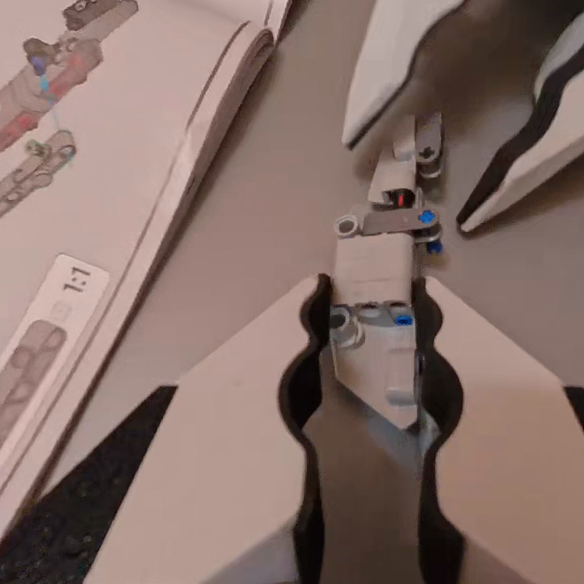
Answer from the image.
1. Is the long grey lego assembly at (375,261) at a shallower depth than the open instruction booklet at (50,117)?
Yes.
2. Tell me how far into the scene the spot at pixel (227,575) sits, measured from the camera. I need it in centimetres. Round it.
6 cm.
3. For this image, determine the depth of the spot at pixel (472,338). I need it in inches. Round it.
4 in.
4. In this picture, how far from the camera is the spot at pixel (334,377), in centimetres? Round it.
16 cm.
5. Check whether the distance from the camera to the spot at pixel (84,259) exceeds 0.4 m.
No.
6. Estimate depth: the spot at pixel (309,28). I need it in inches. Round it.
8 in.
